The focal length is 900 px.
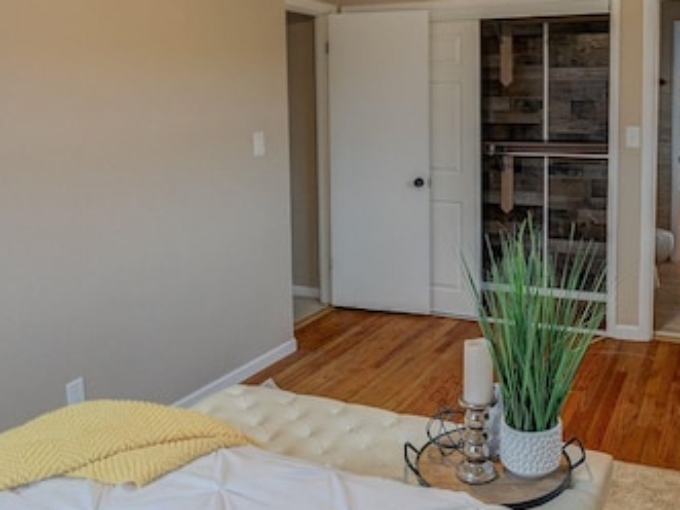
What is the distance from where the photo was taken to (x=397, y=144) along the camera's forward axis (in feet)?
18.7

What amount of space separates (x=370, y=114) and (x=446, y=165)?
578 mm

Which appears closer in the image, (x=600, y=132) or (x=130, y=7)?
(x=130, y=7)

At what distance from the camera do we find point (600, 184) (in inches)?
215

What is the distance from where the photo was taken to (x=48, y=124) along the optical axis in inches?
135

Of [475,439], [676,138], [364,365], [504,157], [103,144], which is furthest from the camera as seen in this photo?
[676,138]

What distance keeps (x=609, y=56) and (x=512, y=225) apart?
1188 millimetres

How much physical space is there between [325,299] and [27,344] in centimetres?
300

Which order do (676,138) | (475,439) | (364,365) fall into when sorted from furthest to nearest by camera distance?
(676,138)
(364,365)
(475,439)

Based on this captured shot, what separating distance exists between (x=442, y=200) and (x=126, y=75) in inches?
98.5

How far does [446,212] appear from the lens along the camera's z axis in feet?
18.8

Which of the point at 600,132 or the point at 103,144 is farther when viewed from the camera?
the point at 600,132

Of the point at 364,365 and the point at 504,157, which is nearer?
the point at 364,365

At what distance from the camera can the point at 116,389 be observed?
3.78m

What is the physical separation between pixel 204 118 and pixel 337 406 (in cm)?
191

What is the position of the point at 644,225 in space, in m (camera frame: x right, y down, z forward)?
(1.73, -0.17, 5.02)

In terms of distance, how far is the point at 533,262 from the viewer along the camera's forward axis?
6.54ft

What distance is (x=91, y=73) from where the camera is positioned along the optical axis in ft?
11.8

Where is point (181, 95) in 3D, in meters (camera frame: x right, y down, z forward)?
(-0.69, -0.70, 4.10)

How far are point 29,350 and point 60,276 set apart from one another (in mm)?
305

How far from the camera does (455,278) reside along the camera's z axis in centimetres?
574

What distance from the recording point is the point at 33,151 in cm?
336

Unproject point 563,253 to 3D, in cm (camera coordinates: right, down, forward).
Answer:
(143, -1, 567)
